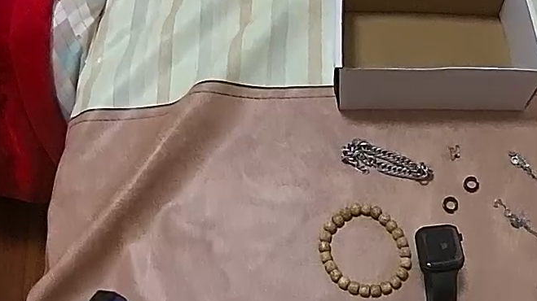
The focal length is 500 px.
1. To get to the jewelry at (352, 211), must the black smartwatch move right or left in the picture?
Left
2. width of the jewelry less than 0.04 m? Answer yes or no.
No
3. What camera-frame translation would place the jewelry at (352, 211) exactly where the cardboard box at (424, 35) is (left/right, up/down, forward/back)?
Right 0.075 m; up 0.167 m; forward 0.075 m
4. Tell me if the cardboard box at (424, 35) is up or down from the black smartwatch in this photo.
Up
